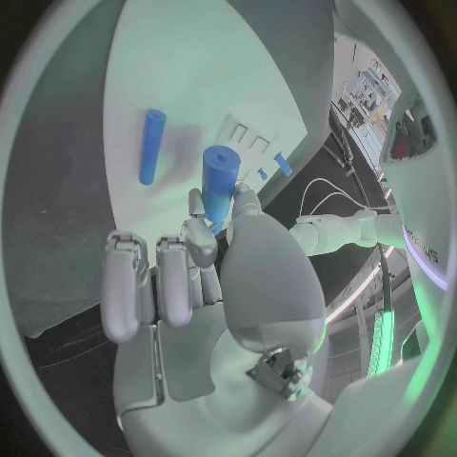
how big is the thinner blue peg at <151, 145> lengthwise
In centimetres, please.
5.0

